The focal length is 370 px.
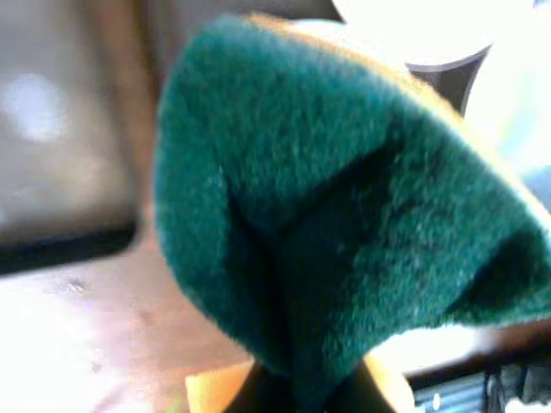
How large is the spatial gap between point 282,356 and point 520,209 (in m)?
0.052

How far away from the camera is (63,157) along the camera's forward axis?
26.9 cm

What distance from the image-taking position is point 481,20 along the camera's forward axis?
28.0cm

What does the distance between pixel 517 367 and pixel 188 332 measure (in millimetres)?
370

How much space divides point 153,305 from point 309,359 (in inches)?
11.00

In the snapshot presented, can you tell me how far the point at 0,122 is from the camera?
0.841ft

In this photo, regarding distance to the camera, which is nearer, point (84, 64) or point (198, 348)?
point (84, 64)

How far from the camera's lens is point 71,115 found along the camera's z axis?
10.28 inches

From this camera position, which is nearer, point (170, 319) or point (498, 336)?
point (170, 319)

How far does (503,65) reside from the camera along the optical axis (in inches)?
11.63

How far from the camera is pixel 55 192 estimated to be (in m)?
0.276

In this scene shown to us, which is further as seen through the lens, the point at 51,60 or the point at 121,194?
the point at 121,194

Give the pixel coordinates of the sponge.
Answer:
(346, 207)

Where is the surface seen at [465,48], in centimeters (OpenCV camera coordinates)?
(15.3, -12.8, 28.6)

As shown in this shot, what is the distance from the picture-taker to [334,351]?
0.066 metres

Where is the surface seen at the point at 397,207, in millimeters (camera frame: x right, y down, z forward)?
(21, 0, 63)

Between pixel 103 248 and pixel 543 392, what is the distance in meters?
0.502

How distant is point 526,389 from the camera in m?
0.407
